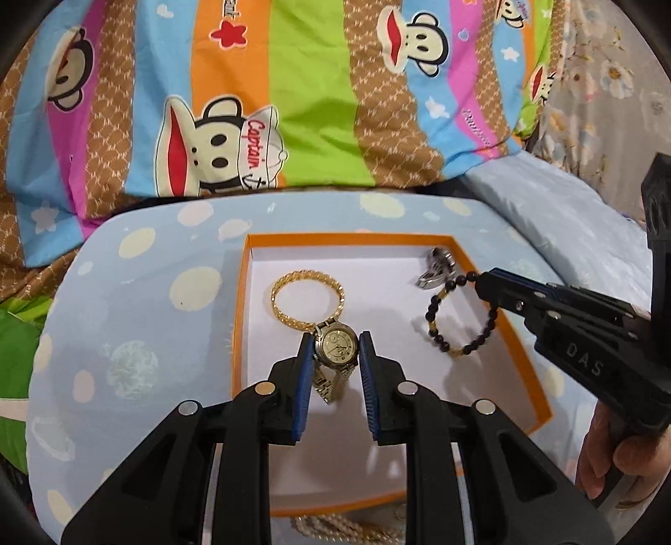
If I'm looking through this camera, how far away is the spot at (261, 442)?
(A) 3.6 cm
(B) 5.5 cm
B
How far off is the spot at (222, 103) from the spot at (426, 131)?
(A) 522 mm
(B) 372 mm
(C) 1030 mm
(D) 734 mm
B
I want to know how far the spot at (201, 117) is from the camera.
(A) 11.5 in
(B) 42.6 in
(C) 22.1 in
A
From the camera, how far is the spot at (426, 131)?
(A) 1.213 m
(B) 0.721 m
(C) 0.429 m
C
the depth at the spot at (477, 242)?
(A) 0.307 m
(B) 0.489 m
A
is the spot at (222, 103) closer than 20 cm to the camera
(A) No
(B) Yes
A
